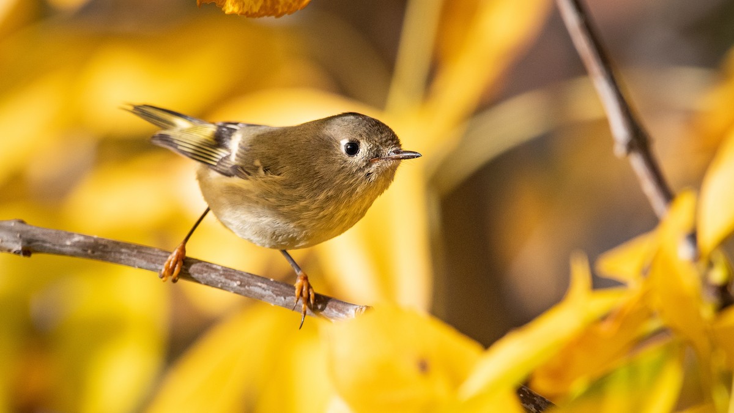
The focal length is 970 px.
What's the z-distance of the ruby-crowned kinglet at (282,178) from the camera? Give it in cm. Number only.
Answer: 31.5
